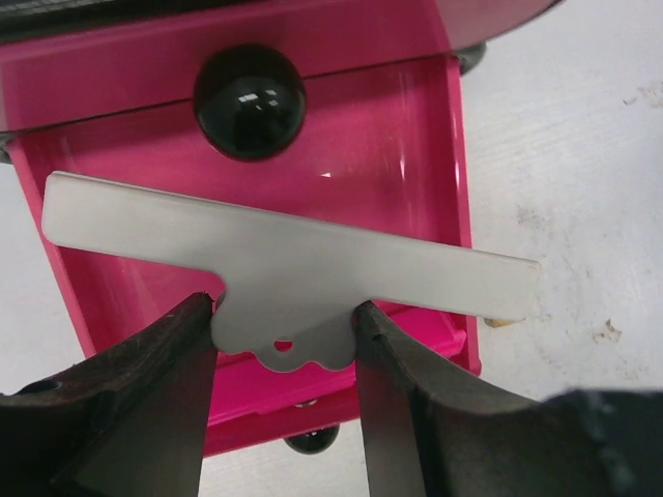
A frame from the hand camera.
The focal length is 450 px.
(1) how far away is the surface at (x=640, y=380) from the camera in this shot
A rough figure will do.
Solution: roughly 0.32 meters
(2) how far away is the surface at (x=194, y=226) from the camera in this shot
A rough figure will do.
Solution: roughly 0.12 meters
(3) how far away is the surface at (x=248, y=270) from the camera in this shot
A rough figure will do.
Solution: roughly 0.13 meters
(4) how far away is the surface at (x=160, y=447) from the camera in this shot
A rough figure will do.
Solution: roughly 0.08 meters
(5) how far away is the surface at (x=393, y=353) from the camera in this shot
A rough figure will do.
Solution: roughly 0.09 meters
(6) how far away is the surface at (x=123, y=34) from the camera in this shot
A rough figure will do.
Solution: roughly 0.09 meters
